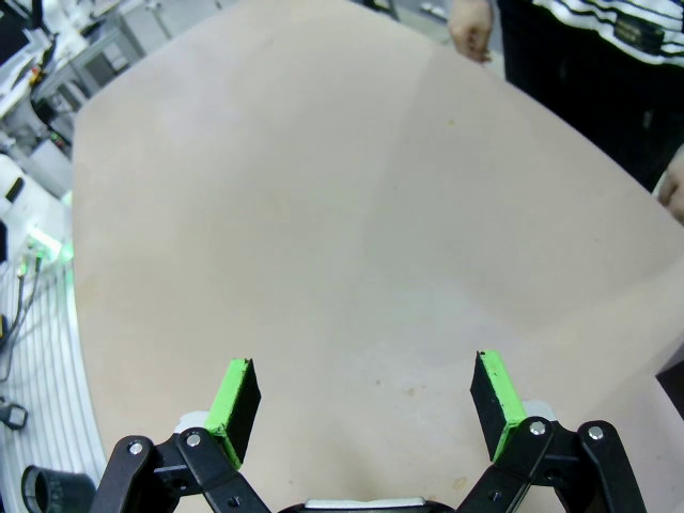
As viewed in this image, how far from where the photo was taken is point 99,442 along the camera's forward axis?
0.469m

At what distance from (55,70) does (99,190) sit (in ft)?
5.686

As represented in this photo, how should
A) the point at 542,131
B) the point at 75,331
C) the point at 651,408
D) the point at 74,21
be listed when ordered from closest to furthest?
the point at 651,408 < the point at 542,131 < the point at 75,331 < the point at 74,21

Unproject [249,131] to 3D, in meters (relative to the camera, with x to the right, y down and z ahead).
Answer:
(-0.120, -0.172, 0.476)

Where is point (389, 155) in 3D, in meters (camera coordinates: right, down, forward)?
(0.050, -0.115, 0.396)

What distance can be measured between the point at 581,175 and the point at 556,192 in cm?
4.0

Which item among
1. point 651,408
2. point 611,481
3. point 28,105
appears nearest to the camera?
point 611,481

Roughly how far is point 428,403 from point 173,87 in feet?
2.148

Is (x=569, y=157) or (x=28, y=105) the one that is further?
(x=28, y=105)

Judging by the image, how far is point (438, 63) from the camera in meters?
0.456

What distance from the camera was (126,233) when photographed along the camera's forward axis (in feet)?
1.470

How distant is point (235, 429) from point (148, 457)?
0.097 ft

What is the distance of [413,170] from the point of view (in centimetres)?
37.9

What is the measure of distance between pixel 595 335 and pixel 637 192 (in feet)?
0.537

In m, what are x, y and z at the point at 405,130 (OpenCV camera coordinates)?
(0.070, -0.147, 0.408)

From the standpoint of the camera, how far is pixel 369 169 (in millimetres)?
393

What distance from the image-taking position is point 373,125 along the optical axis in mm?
425

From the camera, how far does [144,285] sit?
397 millimetres

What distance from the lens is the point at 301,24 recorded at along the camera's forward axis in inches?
23.77

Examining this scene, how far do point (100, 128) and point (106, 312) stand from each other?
438 mm

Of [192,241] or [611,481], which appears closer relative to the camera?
[611,481]

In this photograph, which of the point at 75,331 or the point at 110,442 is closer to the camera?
the point at 110,442

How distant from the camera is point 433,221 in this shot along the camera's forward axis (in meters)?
0.345
